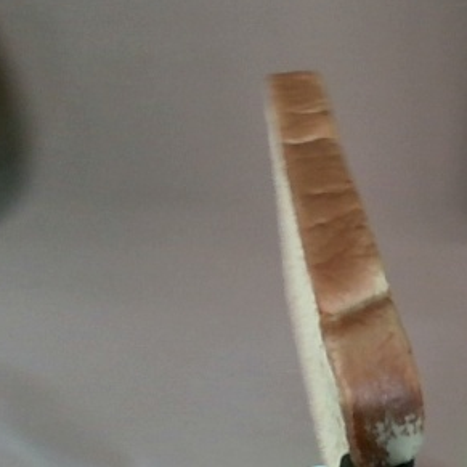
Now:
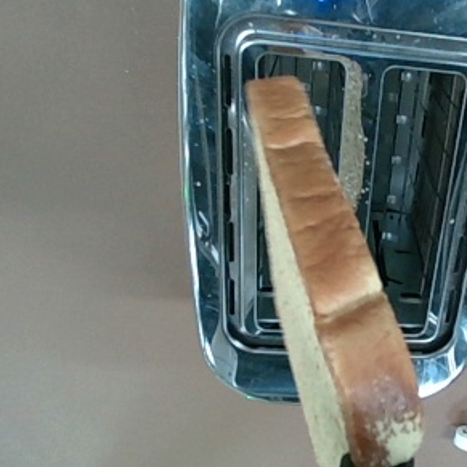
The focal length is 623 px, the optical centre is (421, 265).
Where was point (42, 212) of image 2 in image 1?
[371, 162]
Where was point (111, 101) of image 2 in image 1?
[442, 40]
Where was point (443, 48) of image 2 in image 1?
out of view
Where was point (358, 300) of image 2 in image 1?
moved
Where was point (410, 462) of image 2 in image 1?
on the gripper
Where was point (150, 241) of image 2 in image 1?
out of view
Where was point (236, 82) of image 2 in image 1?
out of view
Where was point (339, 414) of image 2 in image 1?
moved
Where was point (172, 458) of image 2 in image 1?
out of view
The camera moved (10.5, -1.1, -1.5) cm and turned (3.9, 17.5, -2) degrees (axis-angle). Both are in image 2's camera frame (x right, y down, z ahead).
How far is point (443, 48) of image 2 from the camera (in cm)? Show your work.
Match in image 1: out of view, so can't triangulate
Estimated depth ~ 25.8 cm
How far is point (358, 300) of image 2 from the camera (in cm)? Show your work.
Match in image 1: it moved, so can't triangulate
Estimated depth ~ 15.4 cm
